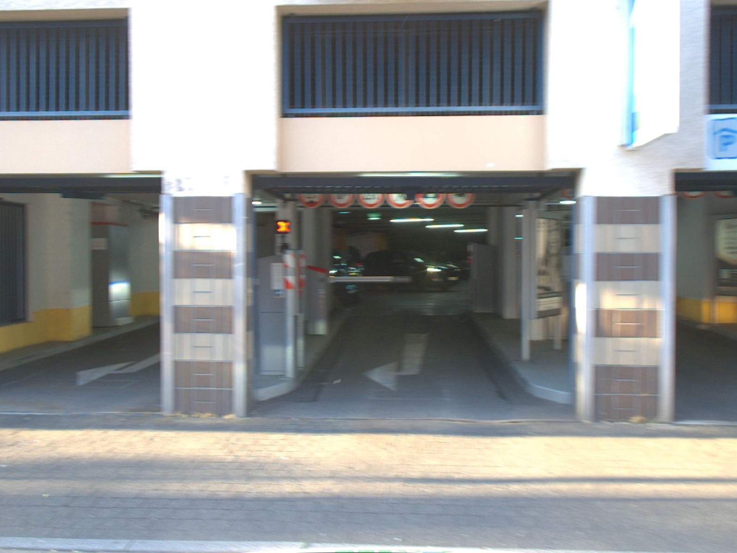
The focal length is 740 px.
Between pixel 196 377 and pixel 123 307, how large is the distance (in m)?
8.14

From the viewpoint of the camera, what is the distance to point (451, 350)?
11505 millimetres

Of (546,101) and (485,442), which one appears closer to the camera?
(485,442)

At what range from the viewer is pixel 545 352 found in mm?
10509

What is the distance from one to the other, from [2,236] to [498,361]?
24.3 feet

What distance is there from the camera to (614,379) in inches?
273

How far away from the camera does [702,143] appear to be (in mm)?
6869

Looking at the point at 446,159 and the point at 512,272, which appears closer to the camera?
the point at 446,159

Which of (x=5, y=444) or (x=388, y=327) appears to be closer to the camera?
(x=5, y=444)

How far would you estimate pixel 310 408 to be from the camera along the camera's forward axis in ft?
25.1

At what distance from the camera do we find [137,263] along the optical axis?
15943 mm

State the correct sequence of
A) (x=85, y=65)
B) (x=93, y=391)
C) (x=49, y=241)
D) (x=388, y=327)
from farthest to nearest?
(x=388, y=327) → (x=49, y=241) → (x=93, y=391) → (x=85, y=65)

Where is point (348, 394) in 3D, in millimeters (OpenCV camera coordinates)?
(-227, 1262, 8336)

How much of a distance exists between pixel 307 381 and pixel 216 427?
2345 mm

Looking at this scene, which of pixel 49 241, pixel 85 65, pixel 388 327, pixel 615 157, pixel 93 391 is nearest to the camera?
pixel 615 157

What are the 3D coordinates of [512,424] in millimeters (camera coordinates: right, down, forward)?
(1324, 1292, 6858)

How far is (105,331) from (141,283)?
2.75m

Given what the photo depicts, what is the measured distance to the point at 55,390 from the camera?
8562 mm

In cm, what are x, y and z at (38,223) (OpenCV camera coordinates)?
(-522, -80, 1166)

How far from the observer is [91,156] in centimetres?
731

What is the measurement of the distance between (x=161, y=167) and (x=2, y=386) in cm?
361

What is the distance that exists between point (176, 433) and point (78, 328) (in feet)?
21.4

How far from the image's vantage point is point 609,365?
22.8 ft
